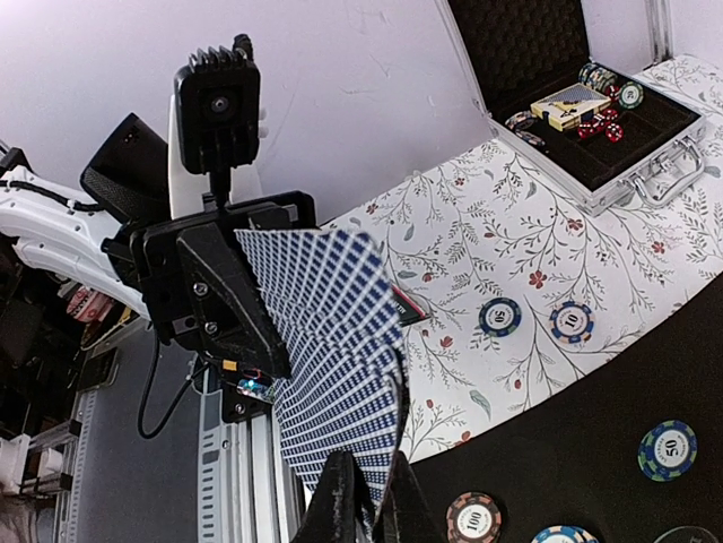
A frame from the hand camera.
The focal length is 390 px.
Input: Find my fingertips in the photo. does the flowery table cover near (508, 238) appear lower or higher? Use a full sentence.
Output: In the photo, the flowery table cover near (508, 238) appears higher than the fingertips.
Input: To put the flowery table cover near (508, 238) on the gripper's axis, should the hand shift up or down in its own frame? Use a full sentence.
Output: In gripper coordinates, pointing straight at the flowery table cover near (508, 238) requires the gripper to move down.
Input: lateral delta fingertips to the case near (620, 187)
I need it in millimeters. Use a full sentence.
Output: Centering the tool tip on the case near (620, 187) calls for a sideways translation of 257 mm to the right.
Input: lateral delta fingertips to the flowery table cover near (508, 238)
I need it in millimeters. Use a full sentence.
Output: Centering the tool tip on the flowery table cover near (508, 238) calls for a sideways translation of 151 mm to the right.
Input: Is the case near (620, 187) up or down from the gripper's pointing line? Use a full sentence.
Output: For pointing at the case near (620, 187), the required vertical shift in the tool frame is up.
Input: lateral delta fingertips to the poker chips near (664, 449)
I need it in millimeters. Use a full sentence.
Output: Centering the tool tip on the poker chips near (664, 449) calls for a sideways translation of 202 mm to the right.
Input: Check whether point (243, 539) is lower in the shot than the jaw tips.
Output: Yes.
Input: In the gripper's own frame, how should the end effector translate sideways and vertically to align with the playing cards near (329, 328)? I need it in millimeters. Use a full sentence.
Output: The sideways and vertical offset from the gripper's axis to the playing cards near (329, 328) is 9 mm to the left and 36 mm up.
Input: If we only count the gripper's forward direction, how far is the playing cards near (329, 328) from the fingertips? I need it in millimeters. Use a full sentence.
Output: Moving straight along its axis, the tool tip reaches the level of the playing cards near (329, 328) after 13 mm.
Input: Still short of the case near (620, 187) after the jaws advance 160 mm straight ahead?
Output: yes
